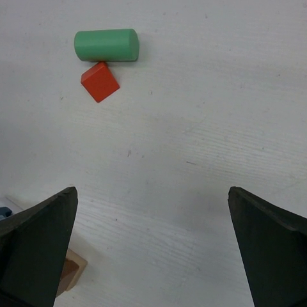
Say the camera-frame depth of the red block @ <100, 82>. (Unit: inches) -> 9.9
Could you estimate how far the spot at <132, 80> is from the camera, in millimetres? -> 255
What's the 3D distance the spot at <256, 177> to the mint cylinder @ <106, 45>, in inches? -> 7.2
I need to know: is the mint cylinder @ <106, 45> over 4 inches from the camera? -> yes
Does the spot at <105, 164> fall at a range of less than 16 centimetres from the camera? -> no
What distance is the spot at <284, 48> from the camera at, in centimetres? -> 22.4
